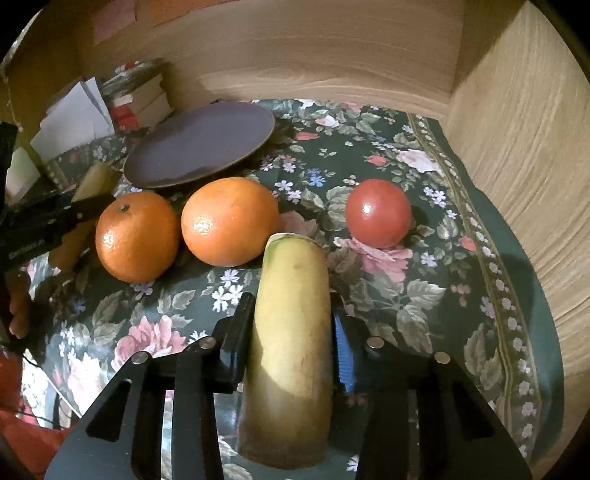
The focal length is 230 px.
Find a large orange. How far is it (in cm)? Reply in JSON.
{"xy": [230, 217], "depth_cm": 11.9}
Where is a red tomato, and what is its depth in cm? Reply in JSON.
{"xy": [378, 207], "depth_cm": 13.0}
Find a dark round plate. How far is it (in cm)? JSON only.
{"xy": [195, 144], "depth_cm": 24.9}
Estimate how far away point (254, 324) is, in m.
0.09
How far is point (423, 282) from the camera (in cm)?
12.9
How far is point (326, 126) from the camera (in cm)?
27.9
